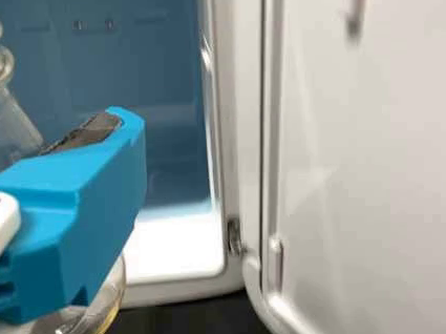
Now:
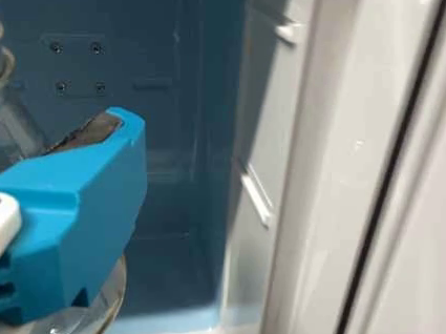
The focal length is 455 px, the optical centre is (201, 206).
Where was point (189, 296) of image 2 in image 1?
[189, 196]
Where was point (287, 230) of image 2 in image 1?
[222, 70]
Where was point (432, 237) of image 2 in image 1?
[297, 25]
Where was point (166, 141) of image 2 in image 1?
[168, 70]
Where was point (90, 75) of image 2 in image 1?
[100, 13]
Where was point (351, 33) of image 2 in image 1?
out of view
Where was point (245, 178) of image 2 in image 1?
[204, 53]
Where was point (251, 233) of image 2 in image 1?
[210, 97]
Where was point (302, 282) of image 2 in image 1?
[239, 114]
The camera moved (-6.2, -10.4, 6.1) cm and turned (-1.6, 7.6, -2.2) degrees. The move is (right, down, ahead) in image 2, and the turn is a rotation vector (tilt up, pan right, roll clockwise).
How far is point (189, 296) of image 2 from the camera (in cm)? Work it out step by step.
Match in image 1: (189, 196)
Lens distortion: small
Without the rotation = (189, 196) rotated by (1.6, -7.6, 2.2) degrees = (129, 181)
Shift in y = 181 − 296 = -115 px
Pixels from centre = 181 − 206 = -25 px
Depth = (focal length × move down − pixels from centre × move ahead) / shift = (455 × (-10.4) − (-25) × 6.1) / (-115) = (-4732 − (-152.5)) / (-115) = -4579.5 / (-115) = 39.8 cm
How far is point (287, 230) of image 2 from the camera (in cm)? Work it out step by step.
Match in image 1: (222, 70)
Lens distortion: small
Without the rotation = (222, 70) rotated by (1.6, -7.6, 2.2) degrees = (167, 56)
Shift in y = 56 − 230 = -174 px
Pixels from centre = 56 − 206 = -150 px
Depth = (focal length × move down − pixels from centre × move ahead) / shift = (455 × (-10.4) − (-150) × 6.1) / (-174) = (-4732 − (-915)) / (-174) = -3817 / (-174) = 21.9 cm
